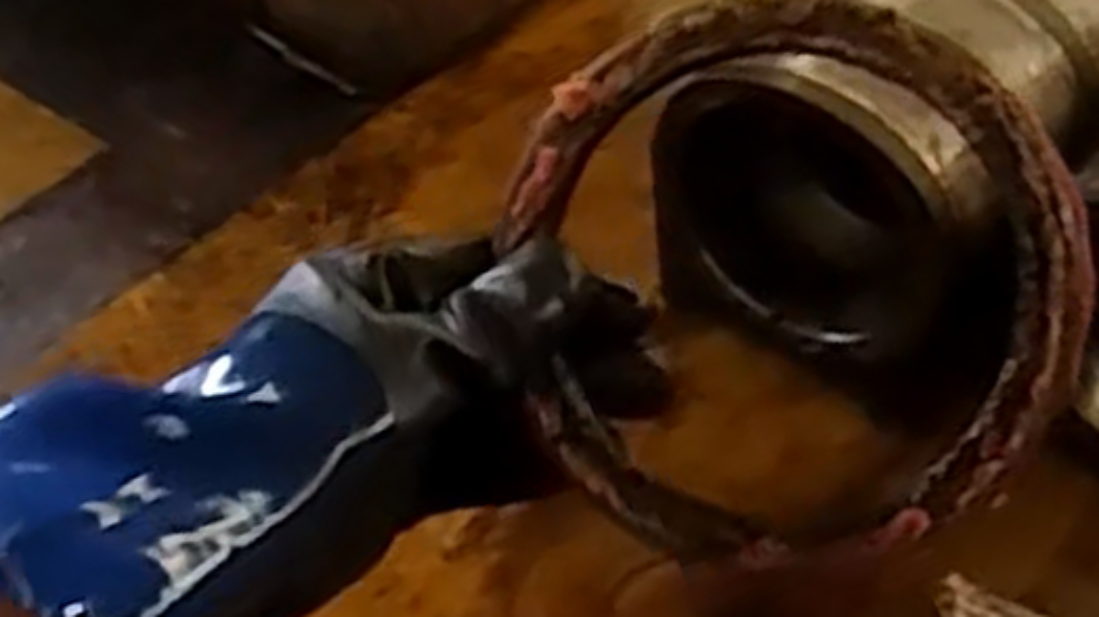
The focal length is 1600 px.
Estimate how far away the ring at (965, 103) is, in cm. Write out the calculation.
Endpoints: (497, 247), (1090, 247)
True span ≈ 16.3 cm
Span in pixels = 1090 − 497 = 593 px
Distance = focal length × true span ÷ span in pixels = 1600 × 16.3 ÷ 593 = 44.0 cm
